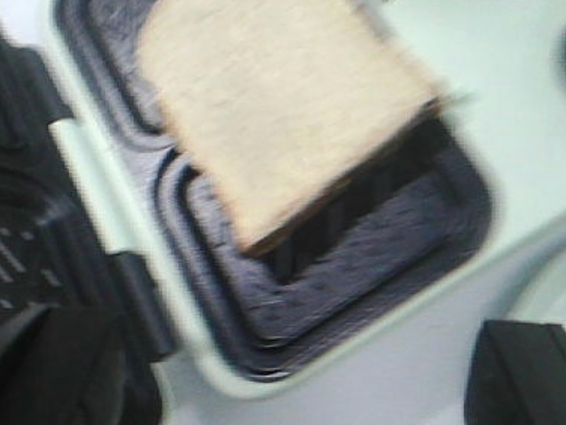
**Question:** Estimate how far from the lens point (310,290) is.
A. 16.0 centimetres B. 32.1 centimetres
**Answer:** B

**Question:** Let me know the depth of point (36,214).
A. 17.7 centimetres B. 30.3 centimetres C. 10.4 centimetres D. 6.1 centimetres
**Answer:** B

**Question:** Give me the depth of point (240,156).
A. 17.0 centimetres B. 32.1 centimetres C. 9.0 centimetres D. 4.8 centimetres
**Answer:** B

**Question:** What distance separates point (95,111) from the camera?
A. 37.4 centimetres B. 62.5 centimetres
**Answer:** A

**Question:** Need the farther of point (51,374) and point (44,173) from the camera.
A. point (44,173) B. point (51,374)
**Answer:** A

